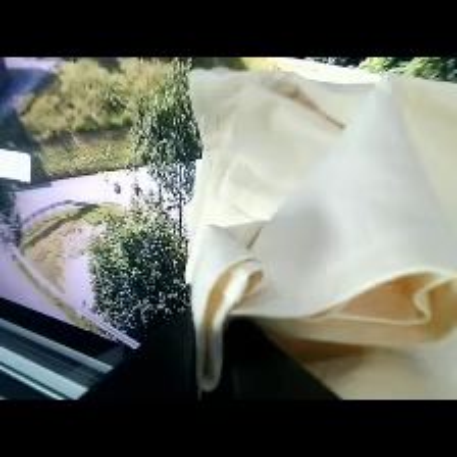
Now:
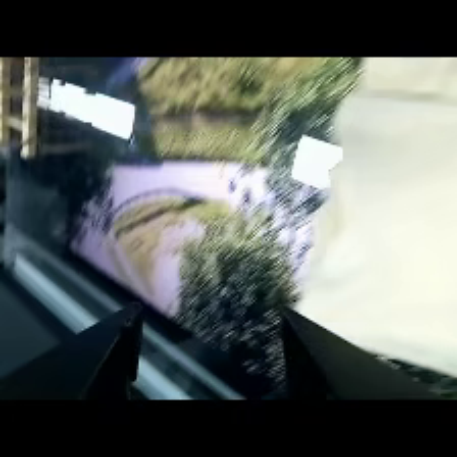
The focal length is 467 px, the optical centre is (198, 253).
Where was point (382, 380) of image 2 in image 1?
on the gripper
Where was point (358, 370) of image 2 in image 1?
on the gripper
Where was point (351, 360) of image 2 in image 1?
on the gripper
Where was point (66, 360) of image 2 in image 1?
on the gripper
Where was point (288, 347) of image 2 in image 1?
on the gripper
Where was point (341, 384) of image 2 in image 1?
on the gripper
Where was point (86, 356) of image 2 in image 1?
on the gripper
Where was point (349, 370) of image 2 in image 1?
on the gripper
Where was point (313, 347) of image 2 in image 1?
on the gripper
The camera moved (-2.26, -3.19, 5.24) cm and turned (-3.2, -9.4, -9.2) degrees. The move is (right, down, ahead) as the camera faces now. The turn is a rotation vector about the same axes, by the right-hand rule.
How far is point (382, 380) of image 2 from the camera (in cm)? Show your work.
Match in image 1: it moves with the camera, so can't triangulate
Depth ≈ 10.7 cm
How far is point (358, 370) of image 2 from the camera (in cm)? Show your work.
Match in image 1: it moves with the camera, so can't triangulate
Depth ≈ 11.2 cm
